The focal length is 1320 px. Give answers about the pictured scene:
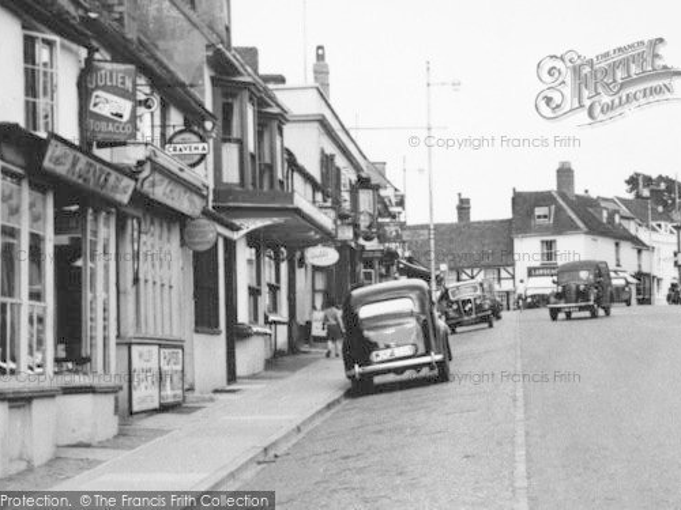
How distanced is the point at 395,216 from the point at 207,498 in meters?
65.7

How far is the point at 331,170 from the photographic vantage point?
50.6 meters

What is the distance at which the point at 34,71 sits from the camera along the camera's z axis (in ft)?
58.1

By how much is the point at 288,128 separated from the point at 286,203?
16590 mm

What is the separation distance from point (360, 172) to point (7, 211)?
45.8 m

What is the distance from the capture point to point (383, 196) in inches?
3000

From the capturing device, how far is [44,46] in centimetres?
1798

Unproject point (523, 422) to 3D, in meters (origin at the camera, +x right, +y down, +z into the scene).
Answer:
(2.47, 2.26, 17.88)

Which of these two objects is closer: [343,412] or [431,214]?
[343,412]

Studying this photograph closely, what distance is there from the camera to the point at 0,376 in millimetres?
14597

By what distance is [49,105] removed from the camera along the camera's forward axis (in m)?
18.0

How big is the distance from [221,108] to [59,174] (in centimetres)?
1490

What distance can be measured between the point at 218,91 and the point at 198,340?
7373 mm

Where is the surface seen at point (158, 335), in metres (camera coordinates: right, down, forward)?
(-3.15, 1.39, 22.78)

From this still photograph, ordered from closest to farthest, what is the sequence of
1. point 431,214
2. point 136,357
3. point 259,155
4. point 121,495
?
point 121,495 < point 136,357 < point 259,155 < point 431,214

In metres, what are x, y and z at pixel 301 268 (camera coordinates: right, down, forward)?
(-1.29, 0.45, 43.70)

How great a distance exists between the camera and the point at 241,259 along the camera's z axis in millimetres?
32207

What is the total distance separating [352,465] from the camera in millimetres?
15139

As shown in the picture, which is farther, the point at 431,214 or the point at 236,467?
the point at 431,214

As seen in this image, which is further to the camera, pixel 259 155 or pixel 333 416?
pixel 259 155

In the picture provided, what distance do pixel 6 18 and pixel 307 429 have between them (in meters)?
7.85

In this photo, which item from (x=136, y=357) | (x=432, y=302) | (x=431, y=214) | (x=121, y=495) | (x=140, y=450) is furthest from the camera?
(x=431, y=214)

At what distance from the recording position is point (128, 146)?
68.5ft
